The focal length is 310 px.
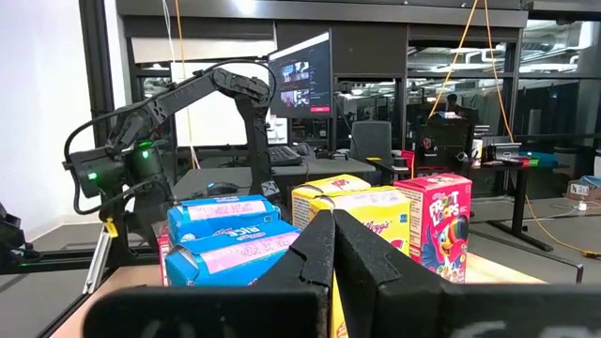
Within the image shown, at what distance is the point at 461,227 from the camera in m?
0.318

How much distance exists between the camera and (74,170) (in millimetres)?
470

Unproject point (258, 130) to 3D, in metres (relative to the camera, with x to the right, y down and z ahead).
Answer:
(-0.112, -0.090, 0.695)

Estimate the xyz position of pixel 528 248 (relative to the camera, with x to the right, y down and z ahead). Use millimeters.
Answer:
(2038, 731, 2784)

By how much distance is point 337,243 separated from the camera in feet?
0.281

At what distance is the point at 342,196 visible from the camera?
0.240 meters

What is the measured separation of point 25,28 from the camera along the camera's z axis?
292.2 cm

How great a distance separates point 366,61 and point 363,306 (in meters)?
4.026

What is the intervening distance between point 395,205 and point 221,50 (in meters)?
3.921

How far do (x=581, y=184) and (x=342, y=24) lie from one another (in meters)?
4.010

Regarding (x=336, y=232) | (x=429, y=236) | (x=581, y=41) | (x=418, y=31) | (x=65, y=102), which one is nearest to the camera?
(x=336, y=232)

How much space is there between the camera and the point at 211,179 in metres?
1.409

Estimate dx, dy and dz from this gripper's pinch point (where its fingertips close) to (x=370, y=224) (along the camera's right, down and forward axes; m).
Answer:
(0.037, 0.023, 0.120)

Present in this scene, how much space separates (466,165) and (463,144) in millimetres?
188

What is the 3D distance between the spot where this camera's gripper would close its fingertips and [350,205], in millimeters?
121

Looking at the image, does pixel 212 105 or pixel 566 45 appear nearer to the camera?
pixel 212 105

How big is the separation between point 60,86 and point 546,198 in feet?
20.920

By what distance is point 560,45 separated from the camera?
14.407 ft

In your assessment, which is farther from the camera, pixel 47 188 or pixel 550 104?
pixel 550 104

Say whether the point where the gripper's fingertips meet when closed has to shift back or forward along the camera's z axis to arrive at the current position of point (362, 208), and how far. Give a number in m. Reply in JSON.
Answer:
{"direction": "forward", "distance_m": 0.118}

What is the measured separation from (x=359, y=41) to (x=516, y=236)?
9.251ft

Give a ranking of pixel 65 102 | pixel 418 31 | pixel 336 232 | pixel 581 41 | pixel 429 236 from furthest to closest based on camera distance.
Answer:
pixel 581 41 → pixel 418 31 → pixel 65 102 → pixel 429 236 → pixel 336 232

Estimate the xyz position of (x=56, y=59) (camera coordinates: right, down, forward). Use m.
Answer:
(-2.586, -1.130, 3.096)

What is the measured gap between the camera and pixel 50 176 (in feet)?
10.687

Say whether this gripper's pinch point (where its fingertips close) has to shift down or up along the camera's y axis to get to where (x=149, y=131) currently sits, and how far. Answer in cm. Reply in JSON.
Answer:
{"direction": "up", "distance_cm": 8.4}

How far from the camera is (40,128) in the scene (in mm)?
3109

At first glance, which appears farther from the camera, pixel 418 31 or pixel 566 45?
pixel 566 45
